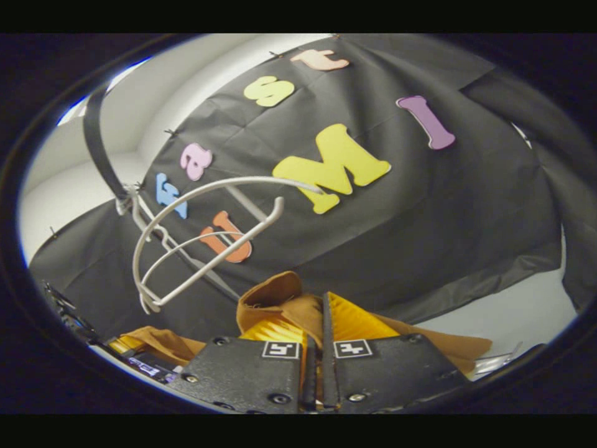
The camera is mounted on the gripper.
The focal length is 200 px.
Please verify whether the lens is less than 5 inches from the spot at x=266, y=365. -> Yes.
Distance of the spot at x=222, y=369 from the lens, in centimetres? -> The camera is 5.3 centimetres from the spot at x=222, y=369.
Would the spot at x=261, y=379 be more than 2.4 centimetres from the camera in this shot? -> Yes.
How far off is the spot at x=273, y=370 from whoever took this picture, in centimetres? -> Around 5.6 centimetres.
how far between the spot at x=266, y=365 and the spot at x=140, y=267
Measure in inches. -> ~43.4 inches
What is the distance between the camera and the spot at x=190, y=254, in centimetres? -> Roughly 82.7 centimetres.
